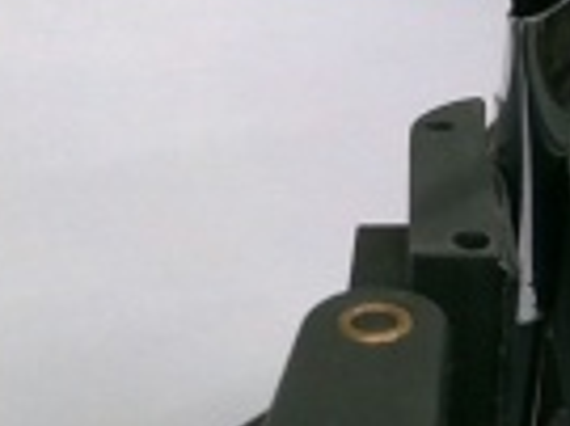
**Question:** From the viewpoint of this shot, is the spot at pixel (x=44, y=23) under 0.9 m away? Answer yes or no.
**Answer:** yes

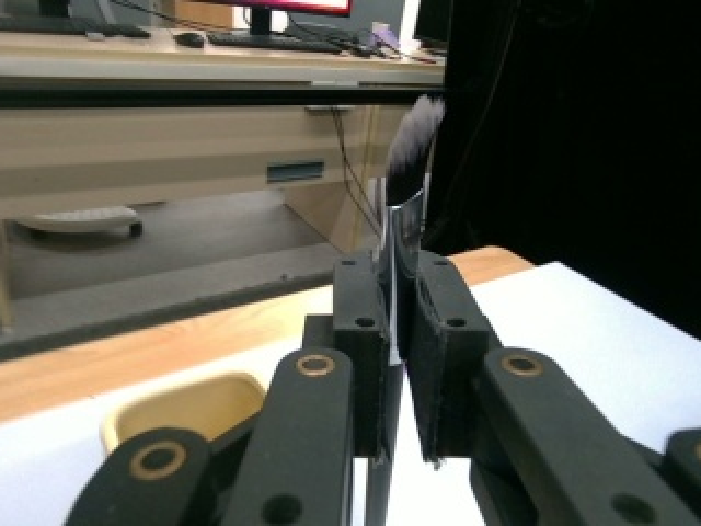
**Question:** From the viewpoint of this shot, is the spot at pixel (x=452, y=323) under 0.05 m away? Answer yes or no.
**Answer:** no

